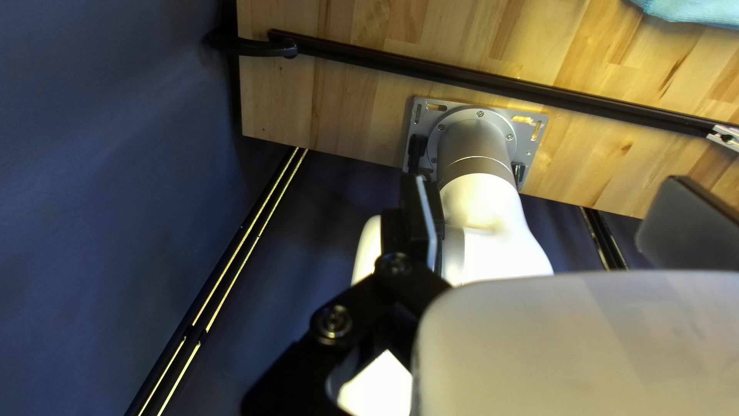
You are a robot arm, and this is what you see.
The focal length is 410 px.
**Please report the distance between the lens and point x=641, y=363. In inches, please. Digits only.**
2.5

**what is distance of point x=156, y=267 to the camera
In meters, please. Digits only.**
0.525

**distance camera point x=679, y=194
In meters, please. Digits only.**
0.132

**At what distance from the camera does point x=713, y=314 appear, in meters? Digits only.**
0.071

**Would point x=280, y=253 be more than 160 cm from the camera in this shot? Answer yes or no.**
no

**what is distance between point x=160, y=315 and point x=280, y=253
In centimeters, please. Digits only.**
26.5

